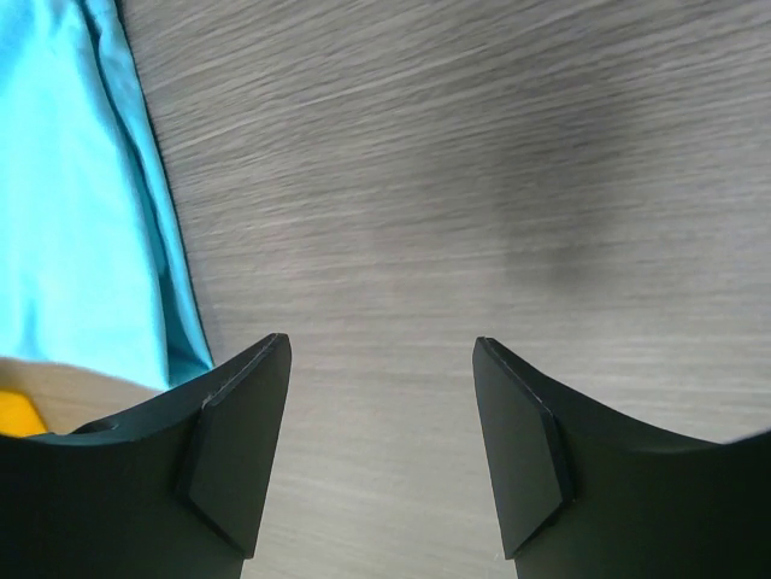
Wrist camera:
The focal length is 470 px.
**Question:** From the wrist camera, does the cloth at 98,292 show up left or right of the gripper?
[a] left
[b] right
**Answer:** a

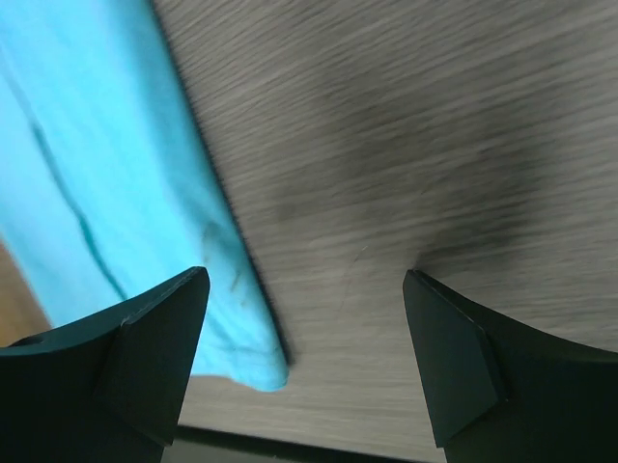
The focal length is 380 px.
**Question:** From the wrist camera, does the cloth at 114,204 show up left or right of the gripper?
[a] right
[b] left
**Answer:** b

